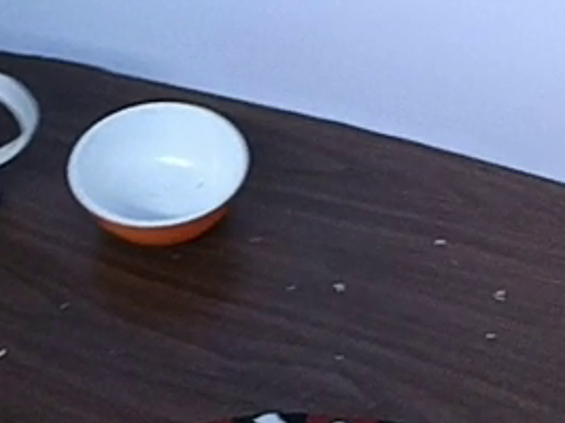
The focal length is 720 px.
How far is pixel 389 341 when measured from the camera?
0.453 metres

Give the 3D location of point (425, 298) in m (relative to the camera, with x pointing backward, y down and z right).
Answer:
(-0.477, 0.058, 0.096)

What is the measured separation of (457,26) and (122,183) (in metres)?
0.268

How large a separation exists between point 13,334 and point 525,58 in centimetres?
40.8

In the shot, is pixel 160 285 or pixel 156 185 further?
pixel 156 185

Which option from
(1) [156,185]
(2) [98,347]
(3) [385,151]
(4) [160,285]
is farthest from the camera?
(3) [385,151]

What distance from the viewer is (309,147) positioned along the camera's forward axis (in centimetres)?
57.0

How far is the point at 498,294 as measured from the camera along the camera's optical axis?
1.585 feet

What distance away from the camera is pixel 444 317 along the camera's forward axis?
1.531 ft

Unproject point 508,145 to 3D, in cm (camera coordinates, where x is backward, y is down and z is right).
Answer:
(-56.6, -5.3, 18.3)

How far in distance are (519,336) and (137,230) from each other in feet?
0.850

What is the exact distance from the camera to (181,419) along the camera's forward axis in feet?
1.337

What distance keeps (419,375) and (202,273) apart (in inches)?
6.21

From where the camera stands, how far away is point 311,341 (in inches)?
17.68

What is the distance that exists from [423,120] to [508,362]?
0.216 metres

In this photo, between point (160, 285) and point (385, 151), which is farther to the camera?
point (385, 151)

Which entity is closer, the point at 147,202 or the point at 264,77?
the point at 147,202

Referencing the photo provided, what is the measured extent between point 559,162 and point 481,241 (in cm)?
11.1

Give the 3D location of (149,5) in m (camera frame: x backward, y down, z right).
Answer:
(-0.578, -0.172, -0.108)

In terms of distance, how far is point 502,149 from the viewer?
0.569 metres

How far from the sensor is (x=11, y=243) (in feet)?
1.606

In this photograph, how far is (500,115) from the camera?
549 mm

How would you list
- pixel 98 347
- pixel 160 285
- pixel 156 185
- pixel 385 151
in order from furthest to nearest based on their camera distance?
pixel 385 151
pixel 156 185
pixel 160 285
pixel 98 347
